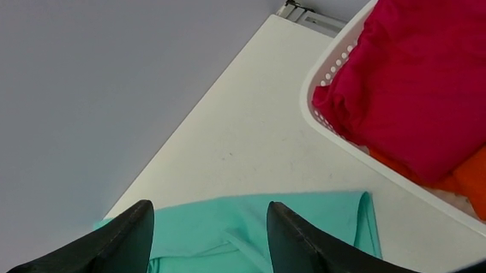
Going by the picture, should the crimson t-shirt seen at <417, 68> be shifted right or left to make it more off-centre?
Right
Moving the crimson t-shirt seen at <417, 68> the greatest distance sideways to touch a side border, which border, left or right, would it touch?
Left
